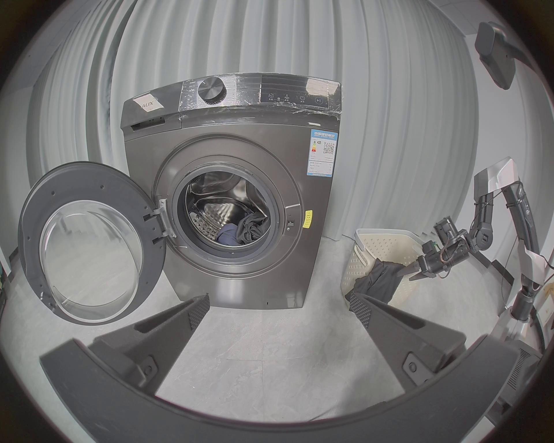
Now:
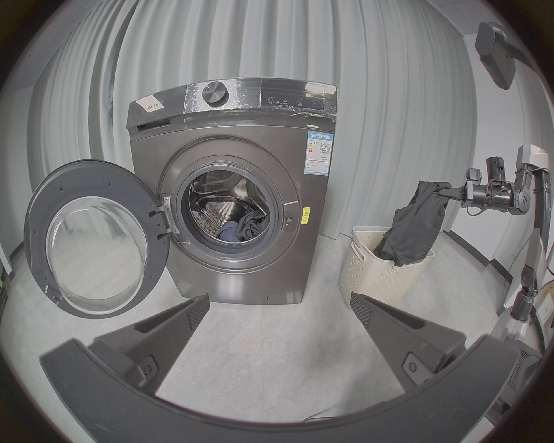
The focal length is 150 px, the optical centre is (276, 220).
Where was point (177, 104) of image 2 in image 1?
[172, 102]
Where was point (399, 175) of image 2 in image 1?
[401, 175]
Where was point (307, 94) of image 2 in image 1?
[310, 91]
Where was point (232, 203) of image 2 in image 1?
[231, 205]
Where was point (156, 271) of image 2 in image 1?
[152, 277]
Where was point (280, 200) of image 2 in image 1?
[280, 202]
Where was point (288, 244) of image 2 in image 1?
[289, 248]
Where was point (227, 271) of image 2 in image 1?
[226, 276]
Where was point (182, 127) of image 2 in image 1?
[178, 125]
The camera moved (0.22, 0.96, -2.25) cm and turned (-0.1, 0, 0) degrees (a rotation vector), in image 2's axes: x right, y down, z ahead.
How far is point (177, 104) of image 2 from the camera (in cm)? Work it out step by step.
In image 1: (172, 102)
Lens distortion: too large to triangulate
Estimated depth ≈ 27.8 cm
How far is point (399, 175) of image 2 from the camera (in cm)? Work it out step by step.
In image 1: (401, 175)
Lens distortion: too large to triangulate
Estimated depth ≈ 100.6 cm
